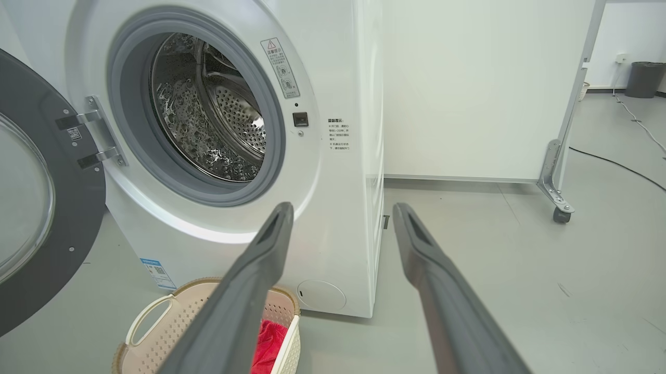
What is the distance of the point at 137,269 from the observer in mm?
809

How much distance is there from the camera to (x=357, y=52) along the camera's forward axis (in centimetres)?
30.6

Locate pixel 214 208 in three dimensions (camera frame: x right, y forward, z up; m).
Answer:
(-0.237, 0.514, -0.010)

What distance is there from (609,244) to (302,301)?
902mm

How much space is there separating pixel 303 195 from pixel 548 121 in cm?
86.3

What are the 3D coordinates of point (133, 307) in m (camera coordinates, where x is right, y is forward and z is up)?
(-0.540, 0.679, -0.286)

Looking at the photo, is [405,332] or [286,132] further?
[405,332]

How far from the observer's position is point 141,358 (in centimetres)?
43.3

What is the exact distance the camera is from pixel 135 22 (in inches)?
14.14

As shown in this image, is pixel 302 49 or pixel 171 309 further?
pixel 171 309

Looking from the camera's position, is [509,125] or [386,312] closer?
[386,312]

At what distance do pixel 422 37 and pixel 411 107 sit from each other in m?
0.205

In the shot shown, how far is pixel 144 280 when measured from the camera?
30.12 inches

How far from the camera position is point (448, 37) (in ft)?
2.429

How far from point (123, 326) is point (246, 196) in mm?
521

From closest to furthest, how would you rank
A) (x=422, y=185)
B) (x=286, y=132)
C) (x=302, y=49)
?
1. (x=302, y=49)
2. (x=286, y=132)
3. (x=422, y=185)

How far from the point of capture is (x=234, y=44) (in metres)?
0.343

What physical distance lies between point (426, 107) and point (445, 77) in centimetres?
10.4

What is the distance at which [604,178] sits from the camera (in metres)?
1.026

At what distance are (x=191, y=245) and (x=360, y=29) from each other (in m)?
0.523

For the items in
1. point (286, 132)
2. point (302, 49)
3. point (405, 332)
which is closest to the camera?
point (302, 49)

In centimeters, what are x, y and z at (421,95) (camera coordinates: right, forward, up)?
(29.8, 84.7, 36.0)

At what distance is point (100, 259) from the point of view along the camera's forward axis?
0.869 m
